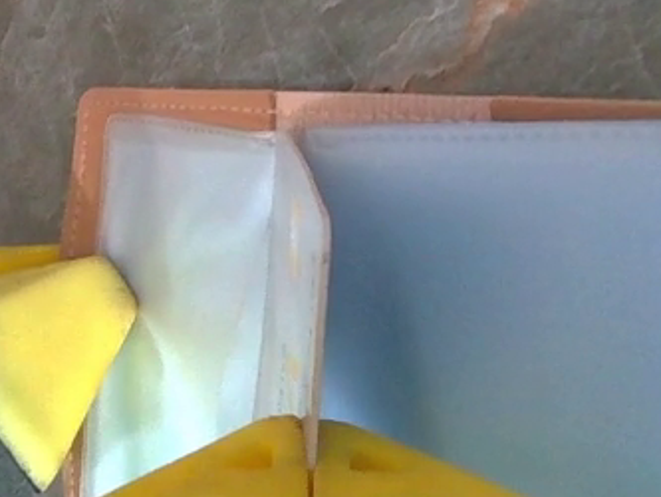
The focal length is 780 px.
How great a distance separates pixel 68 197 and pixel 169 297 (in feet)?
0.13

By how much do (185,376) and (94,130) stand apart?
0.06m

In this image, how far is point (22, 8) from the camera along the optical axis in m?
0.19

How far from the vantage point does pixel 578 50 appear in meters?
0.09

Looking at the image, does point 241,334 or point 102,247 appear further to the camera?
point 102,247

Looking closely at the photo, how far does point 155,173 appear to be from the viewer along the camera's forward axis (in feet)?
0.49

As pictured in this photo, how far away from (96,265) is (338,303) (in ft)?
0.20

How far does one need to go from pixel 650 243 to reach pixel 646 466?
23 millimetres

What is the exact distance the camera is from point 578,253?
0.277ft

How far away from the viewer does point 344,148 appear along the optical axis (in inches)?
4.27

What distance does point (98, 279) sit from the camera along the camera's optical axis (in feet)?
0.49

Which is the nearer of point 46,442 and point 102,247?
point 46,442

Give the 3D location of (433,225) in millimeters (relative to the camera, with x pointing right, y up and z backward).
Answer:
(13, 3, -98)

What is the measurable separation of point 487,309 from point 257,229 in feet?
0.16

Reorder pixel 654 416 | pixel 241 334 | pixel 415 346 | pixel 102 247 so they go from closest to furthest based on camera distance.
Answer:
pixel 654 416
pixel 415 346
pixel 241 334
pixel 102 247

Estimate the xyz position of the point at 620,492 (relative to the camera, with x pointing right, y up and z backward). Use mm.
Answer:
(30, -25, -84)

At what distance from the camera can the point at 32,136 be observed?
0.626 ft

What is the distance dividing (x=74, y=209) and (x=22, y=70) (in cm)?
4.9

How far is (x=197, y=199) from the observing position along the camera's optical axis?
14.0 centimetres

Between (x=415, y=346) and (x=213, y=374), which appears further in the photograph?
(x=213, y=374)

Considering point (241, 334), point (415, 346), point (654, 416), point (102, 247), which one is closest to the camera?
point (654, 416)

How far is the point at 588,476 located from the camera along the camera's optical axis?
8.6 cm

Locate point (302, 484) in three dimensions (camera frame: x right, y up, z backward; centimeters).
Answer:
(-0.3, -2.2, -7.7)
